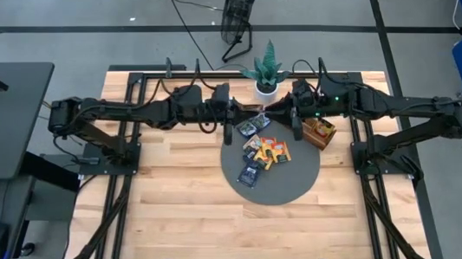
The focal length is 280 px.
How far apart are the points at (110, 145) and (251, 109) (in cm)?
46.6
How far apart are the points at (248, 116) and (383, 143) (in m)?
0.46
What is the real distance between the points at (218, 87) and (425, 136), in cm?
58.9
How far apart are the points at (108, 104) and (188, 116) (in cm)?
19.6
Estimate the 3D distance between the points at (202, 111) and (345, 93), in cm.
35.7
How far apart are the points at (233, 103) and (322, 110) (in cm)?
23.7
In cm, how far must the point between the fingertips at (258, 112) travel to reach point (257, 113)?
1.1
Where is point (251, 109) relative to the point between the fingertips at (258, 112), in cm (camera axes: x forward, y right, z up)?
-0.7, -2.0, 0.7
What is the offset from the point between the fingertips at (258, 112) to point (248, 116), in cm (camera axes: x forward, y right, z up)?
-1.0, -2.9, -1.2
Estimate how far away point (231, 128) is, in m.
0.70
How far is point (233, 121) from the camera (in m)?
0.74
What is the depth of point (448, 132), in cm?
68.5
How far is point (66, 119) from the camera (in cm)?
67.3
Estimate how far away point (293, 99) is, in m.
0.74
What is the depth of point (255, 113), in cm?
76.2
